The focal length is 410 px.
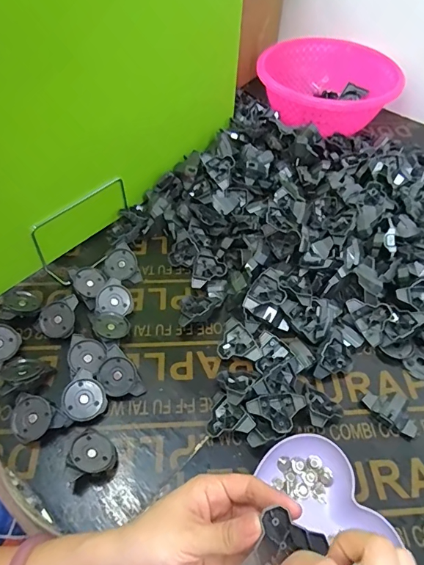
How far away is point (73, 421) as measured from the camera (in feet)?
1.42

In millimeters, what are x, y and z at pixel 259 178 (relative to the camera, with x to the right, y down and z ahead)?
(75, -165, 656)

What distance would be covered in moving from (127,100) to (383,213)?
0.36 metres

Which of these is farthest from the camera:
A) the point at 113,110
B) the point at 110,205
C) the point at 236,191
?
the point at 236,191

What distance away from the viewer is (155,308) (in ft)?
1.75

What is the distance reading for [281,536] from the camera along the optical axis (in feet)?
0.91

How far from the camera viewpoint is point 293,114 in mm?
736

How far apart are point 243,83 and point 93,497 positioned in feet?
2.58

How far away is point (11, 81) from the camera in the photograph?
250mm

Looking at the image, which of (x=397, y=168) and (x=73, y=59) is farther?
(x=397, y=168)

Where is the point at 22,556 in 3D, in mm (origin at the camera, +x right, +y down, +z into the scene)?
(-145, 209, 315)

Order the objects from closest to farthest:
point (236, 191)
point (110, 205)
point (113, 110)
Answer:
1. point (113, 110)
2. point (110, 205)
3. point (236, 191)

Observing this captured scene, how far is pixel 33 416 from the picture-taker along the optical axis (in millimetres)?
421

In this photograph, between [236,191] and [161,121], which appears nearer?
[161,121]

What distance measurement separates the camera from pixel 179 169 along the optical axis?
0.64 m

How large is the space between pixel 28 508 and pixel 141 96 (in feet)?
1.39

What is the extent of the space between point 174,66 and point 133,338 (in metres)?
0.32

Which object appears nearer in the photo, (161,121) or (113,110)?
(113,110)

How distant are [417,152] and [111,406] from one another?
65.0cm

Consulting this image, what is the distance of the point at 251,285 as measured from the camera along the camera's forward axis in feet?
1.66

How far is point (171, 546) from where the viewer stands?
27.9 cm

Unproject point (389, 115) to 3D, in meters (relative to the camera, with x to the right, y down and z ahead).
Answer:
(0.353, -0.333, 0.822)

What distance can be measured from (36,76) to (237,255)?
0.35 meters
